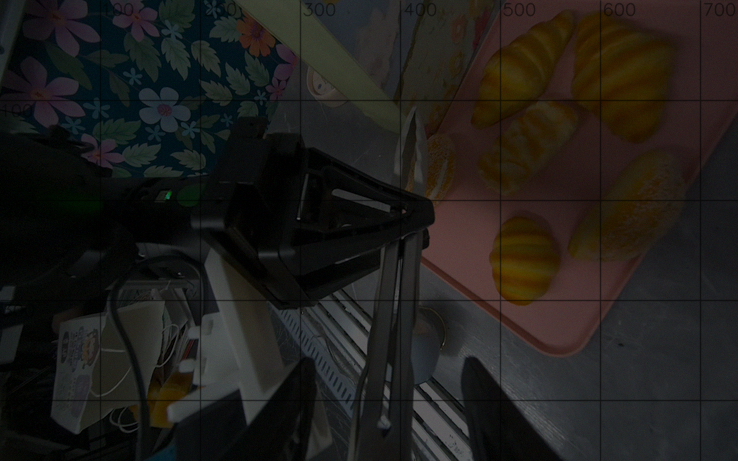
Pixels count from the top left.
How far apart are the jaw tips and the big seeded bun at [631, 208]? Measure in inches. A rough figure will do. 10 inches
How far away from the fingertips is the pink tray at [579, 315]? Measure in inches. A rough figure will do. 11 inches
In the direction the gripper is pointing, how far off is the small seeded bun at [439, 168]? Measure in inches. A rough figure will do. 11 inches
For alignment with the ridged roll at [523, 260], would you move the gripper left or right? right
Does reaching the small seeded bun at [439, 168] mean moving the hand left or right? right
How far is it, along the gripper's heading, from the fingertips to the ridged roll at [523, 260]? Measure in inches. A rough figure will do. 6 inches
